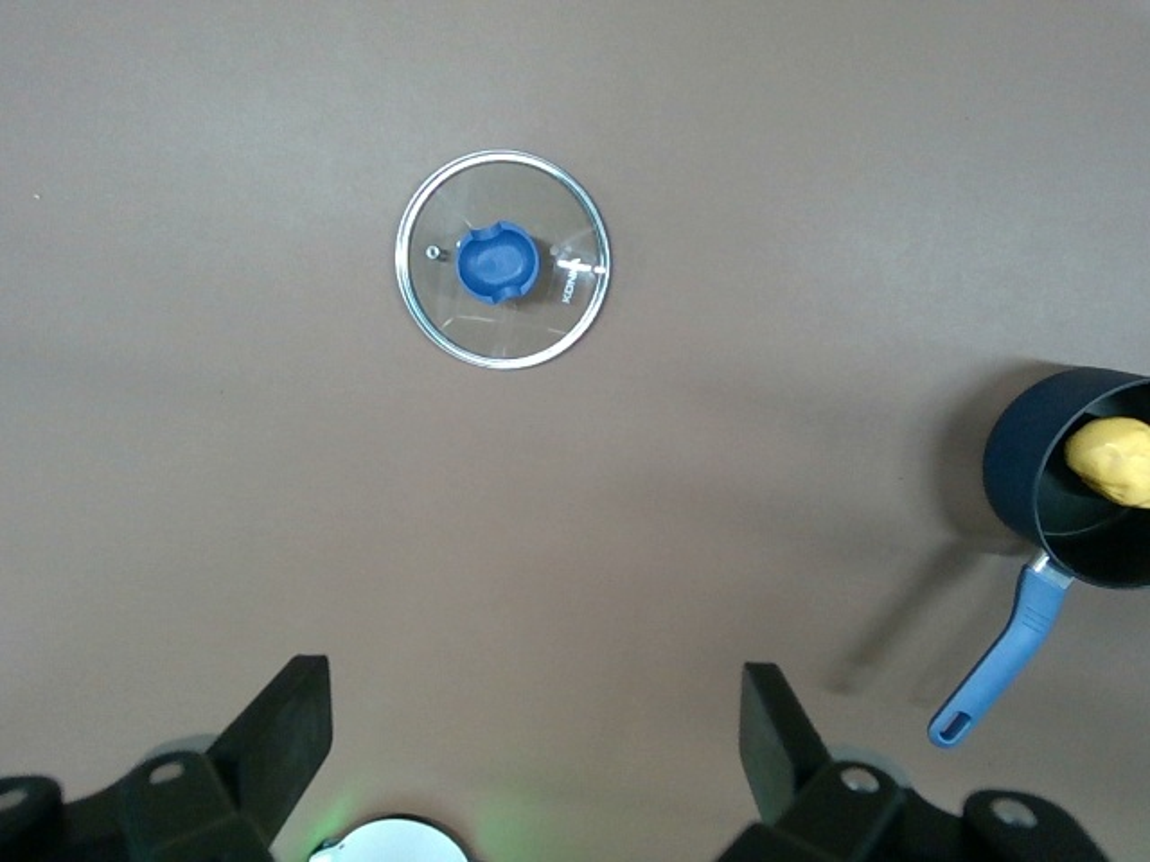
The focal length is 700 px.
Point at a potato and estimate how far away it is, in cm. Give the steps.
Pixel: (1114, 458)
Edges: (1106, 417), (1106, 498)
Apparent size = 498 - 417 = 81 px
Actual size ≈ 6.4 cm
Depth = focal length * actual size / apparent size = 700 * 6.4 / 81 = 55.3 cm
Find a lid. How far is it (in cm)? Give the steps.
Pixel: (505, 261)
Edges: (503, 151), (503, 367)
Apparent size = 367 - 151 = 216 px
Actual size ≈ 17.1 cm
Depth = focal length * actual size / apparent size = 700 * 17.1 / 216 = 55.4 cm
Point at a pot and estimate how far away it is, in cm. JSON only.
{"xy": [1025, 474], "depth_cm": 53.7}
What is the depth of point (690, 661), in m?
0.65
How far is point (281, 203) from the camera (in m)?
0.56
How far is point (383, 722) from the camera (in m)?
0.67
